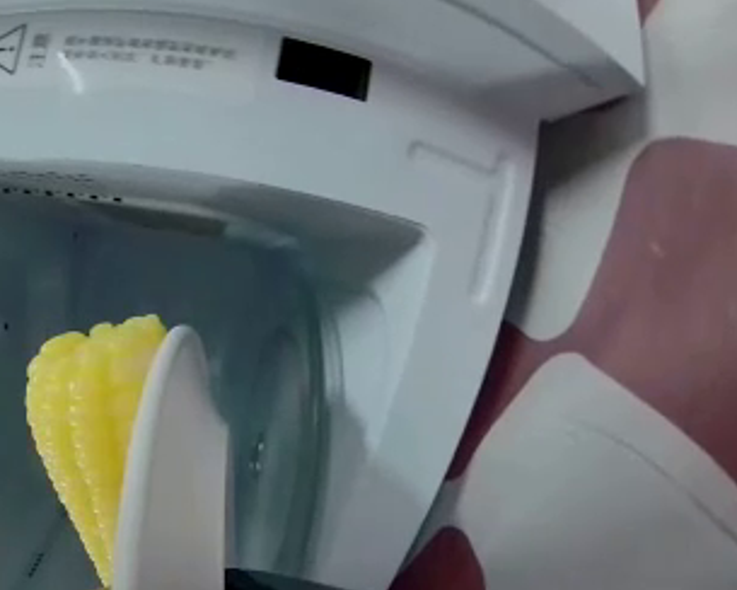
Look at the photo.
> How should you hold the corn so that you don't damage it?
grip it firmly but gently
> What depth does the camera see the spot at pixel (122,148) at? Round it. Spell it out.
Seven centimetres.
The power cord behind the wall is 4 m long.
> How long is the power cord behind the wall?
The power cord behind the wall is 4 m long.
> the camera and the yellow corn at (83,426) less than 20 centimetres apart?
Yes.
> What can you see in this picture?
A yellow ear of corn is beside a white finger-like piece, in front of the opening of a white appliance, with a maroon and white patterned surface to the right.
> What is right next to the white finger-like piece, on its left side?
the yellow corn
